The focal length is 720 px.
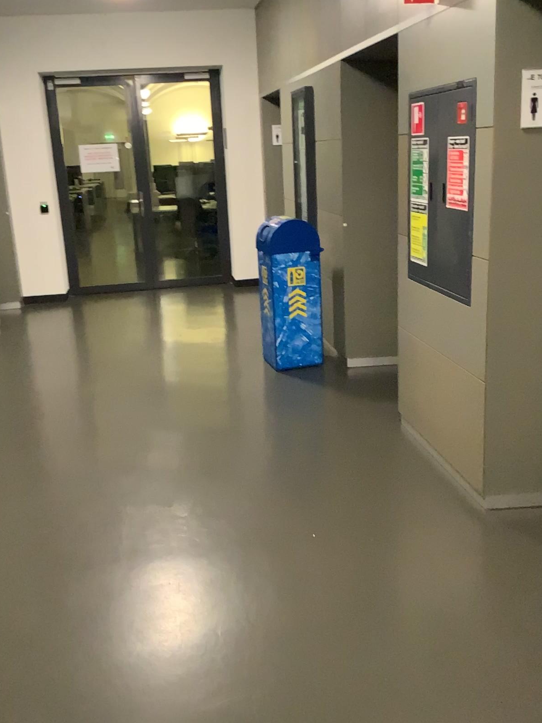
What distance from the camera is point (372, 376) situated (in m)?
4.99

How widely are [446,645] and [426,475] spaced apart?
1235mm

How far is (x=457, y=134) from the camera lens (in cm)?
306

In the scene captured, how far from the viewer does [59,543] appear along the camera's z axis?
302cm

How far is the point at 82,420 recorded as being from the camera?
14.3 ft

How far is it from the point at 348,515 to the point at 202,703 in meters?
1.18

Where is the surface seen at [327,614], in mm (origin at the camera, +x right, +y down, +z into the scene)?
(193, 859, 2508)

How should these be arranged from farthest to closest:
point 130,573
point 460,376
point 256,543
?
point 460,376 → point 256,543 → point 130,573

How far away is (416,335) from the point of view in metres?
3.76

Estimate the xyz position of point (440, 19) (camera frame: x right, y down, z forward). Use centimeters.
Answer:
(73, -147, 304)

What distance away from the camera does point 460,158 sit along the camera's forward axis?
3.08m

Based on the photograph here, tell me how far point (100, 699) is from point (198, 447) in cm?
182

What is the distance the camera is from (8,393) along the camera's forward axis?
191 inches

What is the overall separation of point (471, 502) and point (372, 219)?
7.77ft

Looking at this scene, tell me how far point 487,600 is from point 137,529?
143 centimetres

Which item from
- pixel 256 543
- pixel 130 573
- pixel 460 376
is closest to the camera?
pixel 130 573

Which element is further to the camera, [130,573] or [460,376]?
[460,376]

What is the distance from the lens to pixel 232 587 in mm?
2680

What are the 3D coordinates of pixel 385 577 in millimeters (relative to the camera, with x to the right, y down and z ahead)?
(420, 789, 2698)

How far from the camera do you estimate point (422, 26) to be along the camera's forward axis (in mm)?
3226

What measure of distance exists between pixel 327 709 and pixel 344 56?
3.61m
